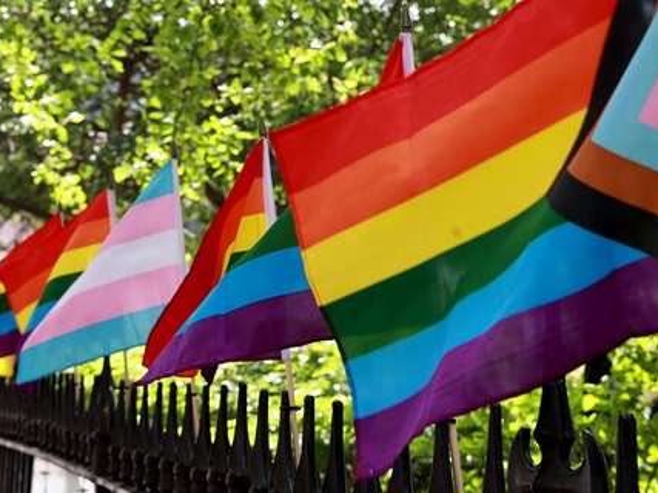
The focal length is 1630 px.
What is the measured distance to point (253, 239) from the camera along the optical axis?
17.4ft

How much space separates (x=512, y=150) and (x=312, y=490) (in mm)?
1287

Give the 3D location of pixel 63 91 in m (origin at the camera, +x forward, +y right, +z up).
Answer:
(14.56, -2.36, 1.38)

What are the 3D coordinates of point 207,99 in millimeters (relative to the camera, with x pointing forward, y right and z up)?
(13487, -1006, 1216)

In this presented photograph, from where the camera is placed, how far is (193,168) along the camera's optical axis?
14.0 metres

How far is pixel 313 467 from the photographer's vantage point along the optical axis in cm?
426

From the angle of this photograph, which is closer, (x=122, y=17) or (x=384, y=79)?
(x=384, y=79)

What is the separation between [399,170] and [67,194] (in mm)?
10727

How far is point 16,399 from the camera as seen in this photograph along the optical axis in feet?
28.4

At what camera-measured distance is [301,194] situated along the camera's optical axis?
12.0ft

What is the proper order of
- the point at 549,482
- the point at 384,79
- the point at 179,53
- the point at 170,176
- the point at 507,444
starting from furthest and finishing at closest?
the point at 179,53
the point at 507,444
the point at 170,176
the point at 384,79
the point at 549,482

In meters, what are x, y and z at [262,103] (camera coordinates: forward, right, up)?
(14.27, -0.58, 1.25)

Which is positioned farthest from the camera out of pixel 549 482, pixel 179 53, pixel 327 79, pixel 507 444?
pixel 327 79

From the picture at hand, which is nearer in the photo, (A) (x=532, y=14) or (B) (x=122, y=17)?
(A) (x=532, y=14)

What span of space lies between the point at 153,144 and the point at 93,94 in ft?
10.3

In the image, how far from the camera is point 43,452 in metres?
7.35

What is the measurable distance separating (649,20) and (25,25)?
38.0 feet

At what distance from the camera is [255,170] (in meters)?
5.33

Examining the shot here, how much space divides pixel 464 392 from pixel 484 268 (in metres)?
0.29

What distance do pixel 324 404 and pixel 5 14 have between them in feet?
24.3

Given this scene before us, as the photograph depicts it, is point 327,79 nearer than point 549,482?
No

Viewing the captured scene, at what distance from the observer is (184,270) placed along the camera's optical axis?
20.7ft

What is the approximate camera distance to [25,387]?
25.6ft
